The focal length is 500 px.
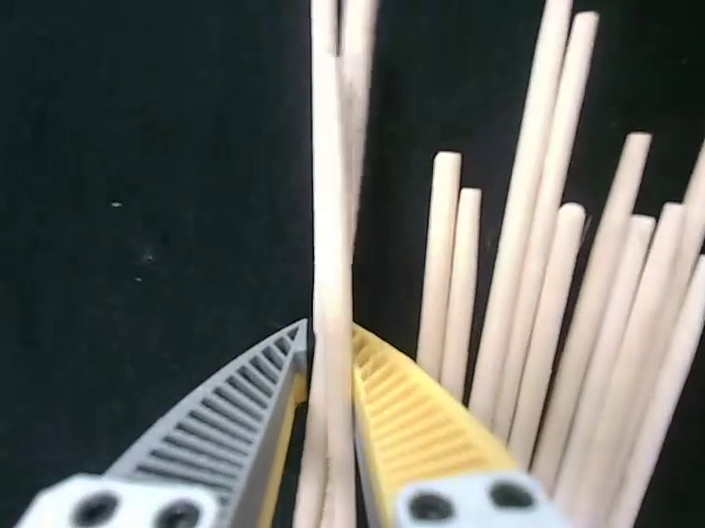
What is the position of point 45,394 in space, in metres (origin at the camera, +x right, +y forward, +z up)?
(-0.078, 0.134, -0.036)

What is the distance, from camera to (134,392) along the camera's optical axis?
132 millimetres

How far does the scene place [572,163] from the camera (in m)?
0.114

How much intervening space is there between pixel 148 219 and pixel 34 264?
3.2 cm

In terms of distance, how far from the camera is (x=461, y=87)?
11.3cm

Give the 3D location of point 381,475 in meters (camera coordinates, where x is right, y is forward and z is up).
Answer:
(0.007, 0.086, -0.037)

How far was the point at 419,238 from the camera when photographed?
12.2cm

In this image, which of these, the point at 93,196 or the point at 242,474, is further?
the point at 93,196

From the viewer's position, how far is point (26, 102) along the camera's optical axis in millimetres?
117

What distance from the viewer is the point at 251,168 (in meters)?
0.117

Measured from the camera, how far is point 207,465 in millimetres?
85

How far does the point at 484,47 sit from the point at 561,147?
2.8 cm

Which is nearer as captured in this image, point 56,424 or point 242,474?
point 242,474

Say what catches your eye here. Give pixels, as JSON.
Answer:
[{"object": "chopstick", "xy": [331, 275]}]

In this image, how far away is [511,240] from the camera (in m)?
0.119

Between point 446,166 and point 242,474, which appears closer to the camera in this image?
point 242,474

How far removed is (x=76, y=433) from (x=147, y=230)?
0.061 meters

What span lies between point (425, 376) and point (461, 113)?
2.34 inches
